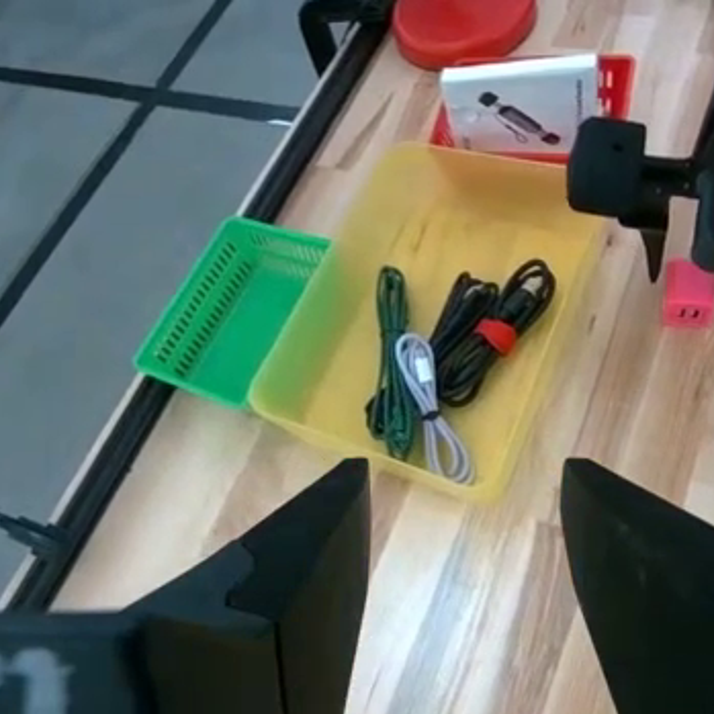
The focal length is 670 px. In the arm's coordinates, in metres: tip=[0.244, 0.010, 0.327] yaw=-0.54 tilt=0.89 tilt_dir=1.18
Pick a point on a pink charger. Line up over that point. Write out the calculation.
Pink charger: at (684, 309)
Spot straight below the gripper: (533, 683)
Error right in the image ≈ 0.130 m
Error up in the image ≈ 0.235 m
Image right, in the arm's axes = (cos(yaw), sin(yaw)) = (cos(-0.54), sin(-0.54)) = (0.858, -0.514)
Image up, in the arm's axes = (-sin(yaw), cos(yaw)) = (0.514, 0.858)
Move = error right * image right + error up * image up = 0.130 * (0.858, -0.514) + 0.235 * (0.514, 0.858) = (0.232, 0.135) m
Goal = tip + move = (0.244, 0.010) + (0.232, 0.135) = (0.476, 0.145) m
Distance to move = sqrt(0.232^2 + 0.135^2) = 0.268 m
Lined up before moving (within 0.02 m)? 0.268 >= 0.02, so no
